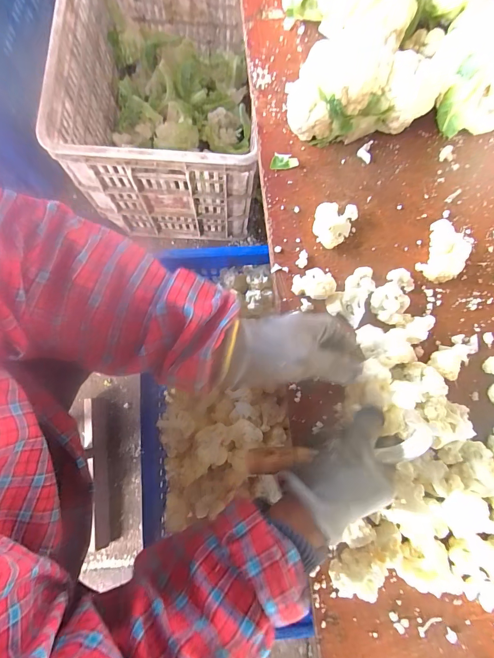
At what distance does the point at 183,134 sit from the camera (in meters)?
0.755

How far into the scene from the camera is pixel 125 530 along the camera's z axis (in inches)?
27.58

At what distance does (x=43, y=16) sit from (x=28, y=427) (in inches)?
34.42

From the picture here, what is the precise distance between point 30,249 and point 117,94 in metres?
0.754

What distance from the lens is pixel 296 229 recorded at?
0.432 metres

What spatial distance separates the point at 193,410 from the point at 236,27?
0.903 metres

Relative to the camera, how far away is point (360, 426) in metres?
0.302

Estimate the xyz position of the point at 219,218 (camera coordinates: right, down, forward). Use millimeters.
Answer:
(-59, -239, 720)

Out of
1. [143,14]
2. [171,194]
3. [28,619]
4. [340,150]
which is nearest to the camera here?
[28,619]

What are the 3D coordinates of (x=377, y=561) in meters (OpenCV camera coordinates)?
(0.129, 0.230, 0.331)

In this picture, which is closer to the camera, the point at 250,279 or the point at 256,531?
the point at 256,531

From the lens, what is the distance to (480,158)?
465 millimetres

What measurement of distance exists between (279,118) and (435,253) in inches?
11.04

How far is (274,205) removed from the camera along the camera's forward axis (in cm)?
43.7

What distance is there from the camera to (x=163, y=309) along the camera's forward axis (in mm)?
257

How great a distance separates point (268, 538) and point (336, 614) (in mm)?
184

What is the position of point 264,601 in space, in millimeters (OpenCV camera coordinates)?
(13, 192, 236)

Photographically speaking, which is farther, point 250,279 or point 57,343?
point 250,279

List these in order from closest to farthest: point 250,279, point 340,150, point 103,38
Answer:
point 340,150
point 250,279
point 103,38

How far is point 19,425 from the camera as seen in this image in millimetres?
236

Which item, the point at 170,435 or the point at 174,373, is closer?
the point at 174,373

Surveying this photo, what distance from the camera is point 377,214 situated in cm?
44.1

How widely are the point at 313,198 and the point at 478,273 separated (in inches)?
9.22
